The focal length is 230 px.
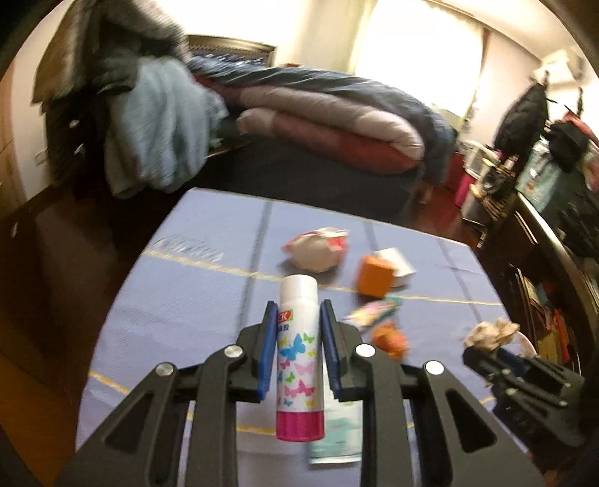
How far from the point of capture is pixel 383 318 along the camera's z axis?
0.24m

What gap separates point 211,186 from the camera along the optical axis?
2.346 ft

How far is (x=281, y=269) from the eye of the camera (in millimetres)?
263

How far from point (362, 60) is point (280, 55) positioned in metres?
1.08

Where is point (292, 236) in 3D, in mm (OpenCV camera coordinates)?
(-10, -17, 311)

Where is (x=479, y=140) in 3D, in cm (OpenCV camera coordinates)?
(227.5, -137.7, 202.8)

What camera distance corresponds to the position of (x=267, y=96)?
58.3 cm

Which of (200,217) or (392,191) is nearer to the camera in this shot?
(200,217)

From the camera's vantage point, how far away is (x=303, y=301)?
112 millimetres

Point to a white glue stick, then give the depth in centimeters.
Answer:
(298,348), 9.8 centimeters

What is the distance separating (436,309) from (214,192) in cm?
37.9

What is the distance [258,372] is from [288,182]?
0.64 meters

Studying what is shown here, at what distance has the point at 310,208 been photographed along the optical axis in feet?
1.21

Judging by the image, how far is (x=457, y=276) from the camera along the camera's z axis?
1.070 feet

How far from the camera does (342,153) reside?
1.782 ft

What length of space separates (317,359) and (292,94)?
26.16 inches

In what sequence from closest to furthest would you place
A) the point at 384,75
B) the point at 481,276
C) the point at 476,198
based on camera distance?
1. the point at 481,276
2. the point at 476,198
3. the point at 384,75

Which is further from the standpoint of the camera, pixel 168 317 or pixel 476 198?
pixel 476 198

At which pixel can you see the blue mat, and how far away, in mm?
(180,296), 207 mm
